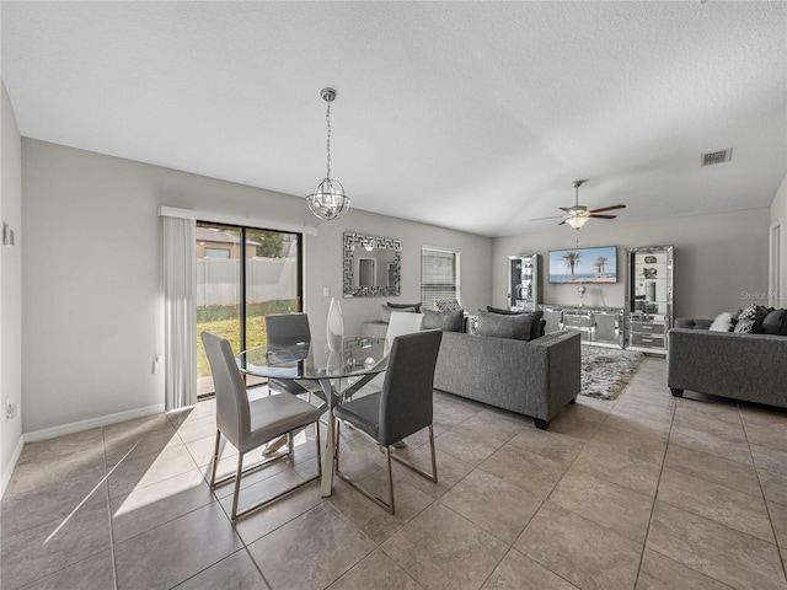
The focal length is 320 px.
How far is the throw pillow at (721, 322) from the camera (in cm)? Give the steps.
Edge pixels: (710, 326), (733, 325)
Actual size ≈ 28.9 cm
Apparent size = √((733 - 710)² + (326 - 325)²) = 23 px
Distance = focal length × actual size / apparent size = 320 × 28.9 / 23 = 402.1 cm
